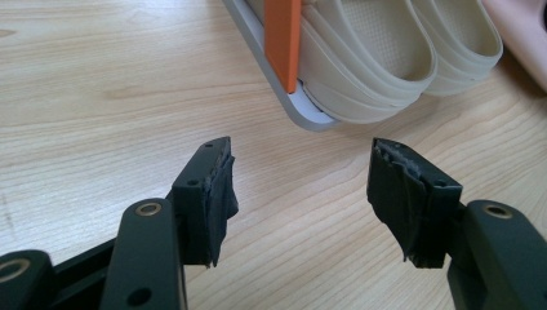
Operator: Order pixel (x=507, y=29) and pixel (x=38, y=264) by distance to the camera: which is closest?
Robot: pixel (x=38, y=264)
Operator: Quick check: how far is pixel (x=417, y=287) from pixel (x=258, y=57) in inches?
Robot: 8.0 in
Operator: Pixel (x=507, y=29) and pixel (x=416, y=195): distance in inches?
Robot: 16.1 in
